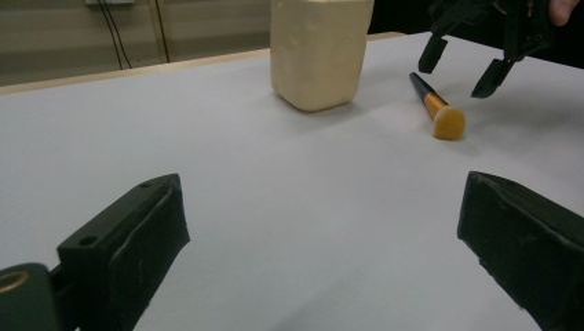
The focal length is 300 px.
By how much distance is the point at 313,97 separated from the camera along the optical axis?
305 mm

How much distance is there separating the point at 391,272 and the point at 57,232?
7.98 inches

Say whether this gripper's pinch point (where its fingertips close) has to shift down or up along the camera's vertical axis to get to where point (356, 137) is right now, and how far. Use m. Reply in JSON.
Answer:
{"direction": "up", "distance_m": 0.035}

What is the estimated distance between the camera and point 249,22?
156.8cm

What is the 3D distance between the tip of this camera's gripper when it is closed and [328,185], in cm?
11.8

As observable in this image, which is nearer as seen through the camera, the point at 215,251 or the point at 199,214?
the point at 215,251

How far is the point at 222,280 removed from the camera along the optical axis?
16.2 cm

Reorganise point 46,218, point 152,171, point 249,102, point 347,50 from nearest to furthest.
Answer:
point 46,218
point 152,171
point 347,50
point 249,102

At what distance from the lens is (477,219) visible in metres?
0.09

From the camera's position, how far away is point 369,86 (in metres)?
0.39

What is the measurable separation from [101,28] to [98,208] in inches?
50.99

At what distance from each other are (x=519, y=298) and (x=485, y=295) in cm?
11.2

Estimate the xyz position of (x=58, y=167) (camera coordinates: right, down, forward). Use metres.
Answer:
(-0.182, 0.001, 0.231)

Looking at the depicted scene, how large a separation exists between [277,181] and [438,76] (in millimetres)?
338

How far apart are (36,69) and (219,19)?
782mm

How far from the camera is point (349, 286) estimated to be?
6.43 inches

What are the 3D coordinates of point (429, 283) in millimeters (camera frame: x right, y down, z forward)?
(77, 66, 167)

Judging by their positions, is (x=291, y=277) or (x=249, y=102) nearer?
(x=291, y=277)

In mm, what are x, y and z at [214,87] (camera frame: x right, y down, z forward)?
(-95, -95, 363)

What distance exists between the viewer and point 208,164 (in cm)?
24.2

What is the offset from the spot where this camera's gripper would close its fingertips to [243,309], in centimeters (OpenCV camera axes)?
(-3.4, 6.5, 3.7)

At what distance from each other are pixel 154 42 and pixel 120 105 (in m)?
1.21

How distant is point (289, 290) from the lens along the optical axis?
16.0cm

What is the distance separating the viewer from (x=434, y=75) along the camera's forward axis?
1.441ft

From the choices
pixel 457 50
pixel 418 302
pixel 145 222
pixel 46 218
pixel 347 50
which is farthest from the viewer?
pixel 457 50

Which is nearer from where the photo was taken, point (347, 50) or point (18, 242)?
point (18, 242)

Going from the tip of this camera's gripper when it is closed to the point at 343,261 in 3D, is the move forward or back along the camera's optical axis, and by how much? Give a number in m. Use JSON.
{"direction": "forward", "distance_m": 0.062}
